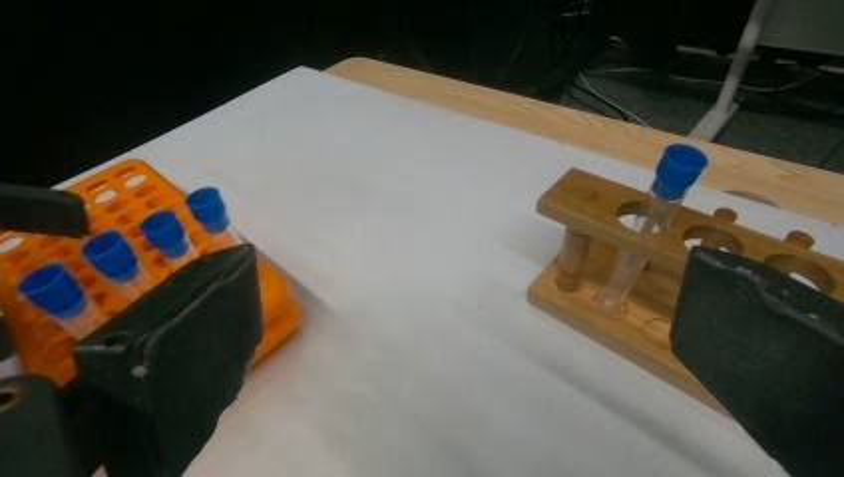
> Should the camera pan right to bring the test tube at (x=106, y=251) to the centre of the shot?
no
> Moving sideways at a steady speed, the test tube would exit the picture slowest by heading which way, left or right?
right
